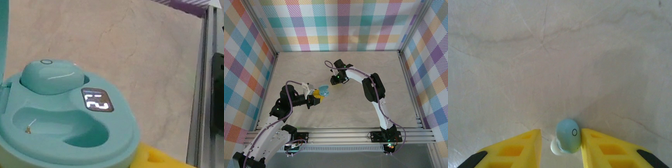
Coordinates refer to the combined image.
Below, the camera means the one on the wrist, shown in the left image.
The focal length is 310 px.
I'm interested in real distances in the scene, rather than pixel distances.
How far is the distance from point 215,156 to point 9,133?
1.364 ft

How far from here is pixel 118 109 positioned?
0.294 feet

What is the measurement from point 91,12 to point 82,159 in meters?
0.577

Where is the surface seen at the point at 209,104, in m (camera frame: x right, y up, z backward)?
(0.150, -0.031, -0.515)

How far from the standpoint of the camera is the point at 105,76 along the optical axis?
1.628 ft

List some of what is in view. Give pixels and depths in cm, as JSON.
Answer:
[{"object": "seated earbud", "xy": [51, 77], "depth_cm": 9.3}, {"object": "small dark display", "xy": [97, 100], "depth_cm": 9.3}]

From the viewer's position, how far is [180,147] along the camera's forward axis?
0.438m

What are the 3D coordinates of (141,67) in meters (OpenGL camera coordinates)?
(0.049, 0.029, -0.536)

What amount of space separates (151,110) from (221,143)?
10.5cm

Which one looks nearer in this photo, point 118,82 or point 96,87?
point 96,87

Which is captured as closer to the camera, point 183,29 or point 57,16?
point 57,16

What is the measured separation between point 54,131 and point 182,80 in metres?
0.478

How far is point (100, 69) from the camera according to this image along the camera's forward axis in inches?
19.84

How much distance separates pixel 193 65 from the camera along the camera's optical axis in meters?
0.582

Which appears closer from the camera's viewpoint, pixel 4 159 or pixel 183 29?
pixel 4 159

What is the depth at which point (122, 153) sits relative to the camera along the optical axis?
0.240 feet

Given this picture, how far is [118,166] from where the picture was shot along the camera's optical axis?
7.1cm

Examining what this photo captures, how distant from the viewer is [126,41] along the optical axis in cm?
58.0
